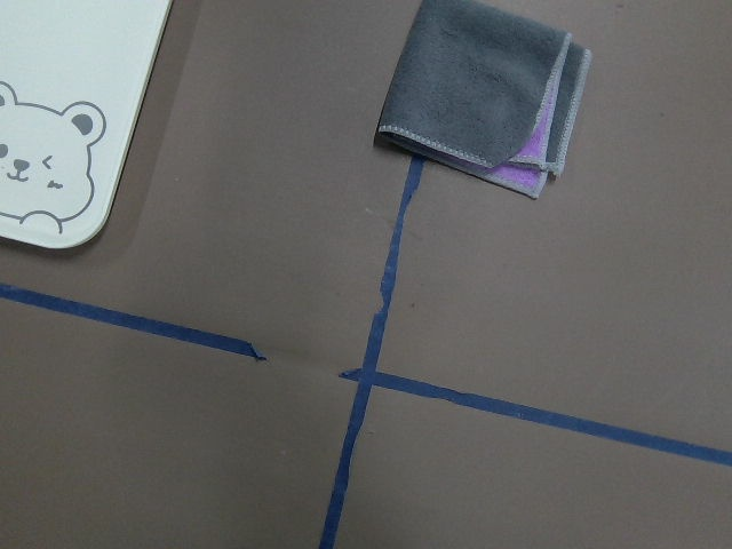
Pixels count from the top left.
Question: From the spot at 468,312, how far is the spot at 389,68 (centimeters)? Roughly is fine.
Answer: Around 19 cm.

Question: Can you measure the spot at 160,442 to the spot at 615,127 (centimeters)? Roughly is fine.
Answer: Around 41 cm, point to point.

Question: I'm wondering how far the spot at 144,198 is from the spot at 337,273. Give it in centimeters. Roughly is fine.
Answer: I'd say 15 cm.

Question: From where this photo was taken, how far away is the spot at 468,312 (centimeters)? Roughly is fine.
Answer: Somewhere near 39 cm.

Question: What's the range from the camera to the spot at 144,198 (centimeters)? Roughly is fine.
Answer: The depth is 39 cm.

